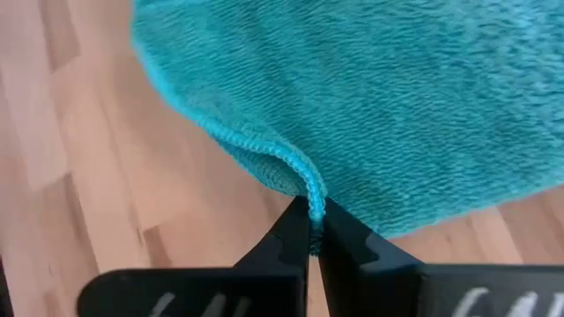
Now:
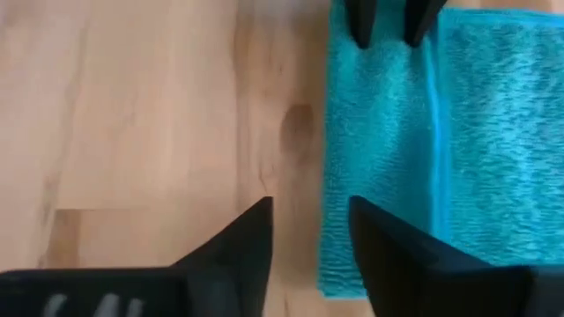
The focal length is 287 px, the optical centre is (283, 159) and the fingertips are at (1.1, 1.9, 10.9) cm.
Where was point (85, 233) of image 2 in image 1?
[166, 240]
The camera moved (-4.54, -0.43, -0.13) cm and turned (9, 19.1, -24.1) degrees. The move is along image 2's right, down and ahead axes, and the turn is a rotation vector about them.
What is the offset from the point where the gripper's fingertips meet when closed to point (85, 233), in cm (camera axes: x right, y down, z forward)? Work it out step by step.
Same point in image 1: (166, 240)
Lens distortion: small
Corrected for the turn = (166, 240) rotated by (-9, -19.1, 24.1) degrees = (-22, 221)
Shift in x = -22 - 85 = -107 px
Pixels from centre = -22 - 283 = -305 px
Depth = (focal length * move right - pixels from centre * move ahead) / shift = (287 * (-4.54) - (-305) * (-0.13)) / (-107) = (-1302.98 - 39.65) / (-107) = -1342.63 / (-107) = 12.5 cm
Right of the camera = (x - centre x) * depth / focal length = (85 - 283) * 12.5 / 287 = -8.6 cm
Down from the camera = (y - centre y) * depth / focal length = (233 - 159) * 12.5 / 287 = 3.2 cm
Offset = (right, down, depth) - fingertips = (-8.6, 3.2, 12.5) - (1.1, 1.9, 10.9) = (-9.7, 1.3, 1.6) cm
If I closed now, would that point be between the fingertips? no
